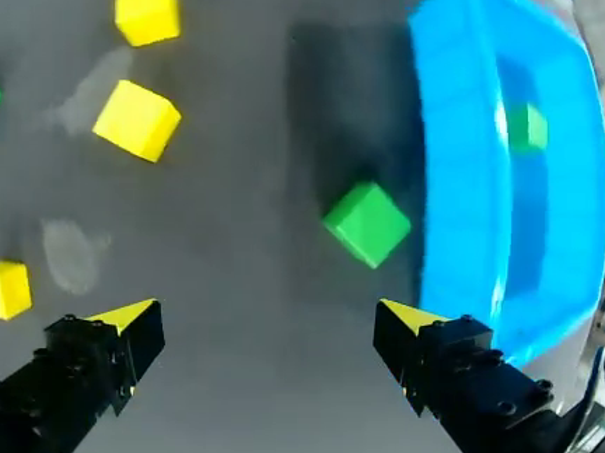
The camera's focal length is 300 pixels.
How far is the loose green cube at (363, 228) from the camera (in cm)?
14.5
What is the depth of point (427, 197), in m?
0.165
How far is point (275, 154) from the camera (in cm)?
15.8
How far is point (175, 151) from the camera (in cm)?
15.2
